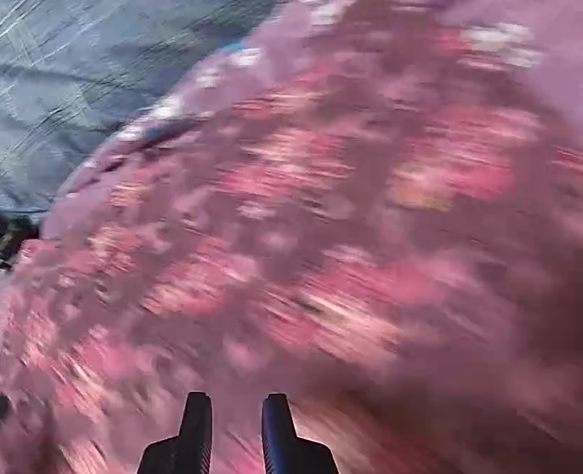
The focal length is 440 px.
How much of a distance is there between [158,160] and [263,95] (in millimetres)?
112

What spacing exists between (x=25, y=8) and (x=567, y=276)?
54.4cm

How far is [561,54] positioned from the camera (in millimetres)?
206

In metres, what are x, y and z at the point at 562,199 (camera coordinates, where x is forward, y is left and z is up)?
(0.150, -0.109, 0.018)

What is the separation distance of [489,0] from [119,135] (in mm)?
364

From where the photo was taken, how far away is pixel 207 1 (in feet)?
1.249

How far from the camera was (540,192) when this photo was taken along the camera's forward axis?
15.8 centimetres

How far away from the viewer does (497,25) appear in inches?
9.74

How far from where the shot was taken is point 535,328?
0.135 meters

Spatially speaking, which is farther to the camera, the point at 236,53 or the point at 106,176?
the point at 106,176

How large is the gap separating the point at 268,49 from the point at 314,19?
4.7 cm

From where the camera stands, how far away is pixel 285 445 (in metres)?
0.093

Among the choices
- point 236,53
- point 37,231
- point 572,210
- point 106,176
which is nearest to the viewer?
point 572,210

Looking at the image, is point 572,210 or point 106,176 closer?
point 572,210

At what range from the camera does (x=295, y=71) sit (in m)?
0.327

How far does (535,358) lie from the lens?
0.130 meters

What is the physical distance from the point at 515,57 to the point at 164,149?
0.292 metres

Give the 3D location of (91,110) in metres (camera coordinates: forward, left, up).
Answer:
(0.442, 0.220, 0.150)

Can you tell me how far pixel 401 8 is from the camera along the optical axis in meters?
0.288

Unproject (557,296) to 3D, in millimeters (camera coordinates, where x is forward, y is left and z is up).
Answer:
(135, -97, -18)

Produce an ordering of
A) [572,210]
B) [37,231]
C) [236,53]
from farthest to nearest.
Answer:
[37,231]
[236,53]
[572,210]

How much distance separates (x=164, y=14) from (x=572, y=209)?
39.9cm
